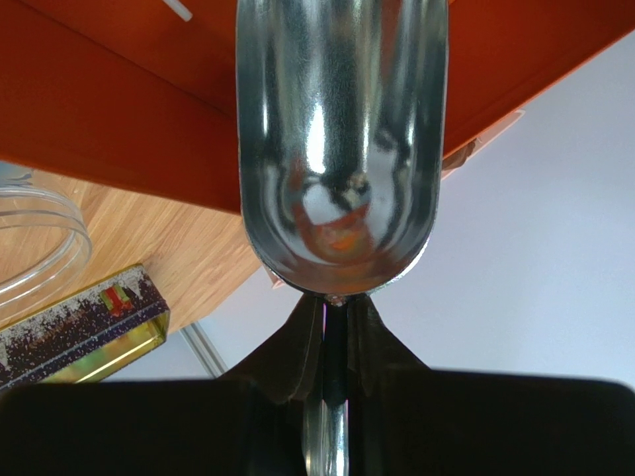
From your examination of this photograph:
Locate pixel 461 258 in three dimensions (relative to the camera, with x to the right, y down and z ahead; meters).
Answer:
(0.206, 0.029, 0.602)

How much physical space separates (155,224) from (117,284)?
81 mm

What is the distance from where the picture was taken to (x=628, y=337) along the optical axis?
0.51m

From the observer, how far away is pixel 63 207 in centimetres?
26.0

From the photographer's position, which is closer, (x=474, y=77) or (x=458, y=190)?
(x=474, y=77)

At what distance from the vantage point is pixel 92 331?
0.38 metres

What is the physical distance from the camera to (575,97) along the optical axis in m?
0.48

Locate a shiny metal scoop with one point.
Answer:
(340, 149)

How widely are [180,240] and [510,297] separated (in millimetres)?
435

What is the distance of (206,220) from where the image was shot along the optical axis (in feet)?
1.40

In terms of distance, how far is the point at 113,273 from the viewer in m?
0.40

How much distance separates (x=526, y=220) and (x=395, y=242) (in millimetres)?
499

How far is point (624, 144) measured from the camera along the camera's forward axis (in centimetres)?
46.6

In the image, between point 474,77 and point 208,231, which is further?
point 208,231

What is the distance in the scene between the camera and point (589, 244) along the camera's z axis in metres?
0.51

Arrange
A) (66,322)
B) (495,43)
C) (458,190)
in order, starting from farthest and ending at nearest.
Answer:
1. (458,190)
2. (66,322)
3. (495,43)

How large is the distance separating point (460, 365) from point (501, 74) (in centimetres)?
56.2

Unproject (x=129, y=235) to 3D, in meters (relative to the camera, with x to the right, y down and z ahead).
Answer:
(-0.152, -0.003, 0.352)
